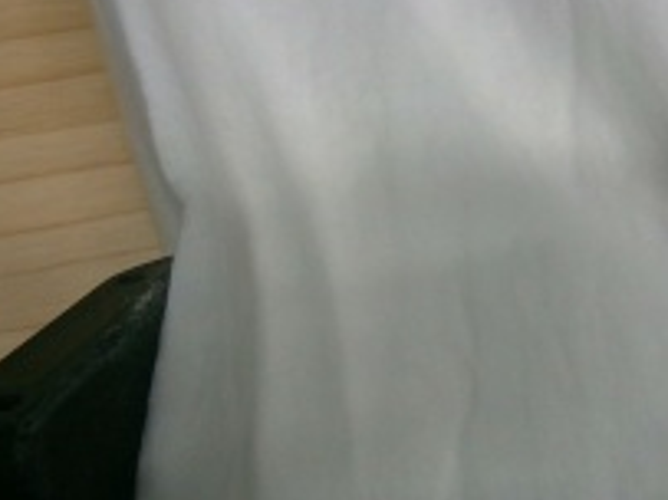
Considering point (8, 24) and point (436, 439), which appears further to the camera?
point (8, 24)

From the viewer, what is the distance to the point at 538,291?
0.333ft

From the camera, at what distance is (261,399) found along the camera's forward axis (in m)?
0.097

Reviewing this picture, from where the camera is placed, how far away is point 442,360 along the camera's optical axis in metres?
0.098

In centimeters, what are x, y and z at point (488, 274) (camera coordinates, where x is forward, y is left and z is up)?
(10.4, -2.3, -0.4)

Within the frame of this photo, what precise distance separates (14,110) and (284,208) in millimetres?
64

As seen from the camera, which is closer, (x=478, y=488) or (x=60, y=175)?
(x=478, y=488)

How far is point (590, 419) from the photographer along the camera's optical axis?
3.58 inches

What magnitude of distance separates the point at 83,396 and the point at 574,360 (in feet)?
0.198

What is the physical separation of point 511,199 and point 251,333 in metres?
0.043

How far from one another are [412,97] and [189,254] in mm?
44

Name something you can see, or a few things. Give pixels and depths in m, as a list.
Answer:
- cloth (521, 202): 0.108 m

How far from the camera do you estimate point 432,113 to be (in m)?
0.116

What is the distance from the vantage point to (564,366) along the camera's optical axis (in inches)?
3.73

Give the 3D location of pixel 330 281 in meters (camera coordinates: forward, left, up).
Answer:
(0.103, 0.000, -0.004)

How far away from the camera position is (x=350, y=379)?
9.7cm

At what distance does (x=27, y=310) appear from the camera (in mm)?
131
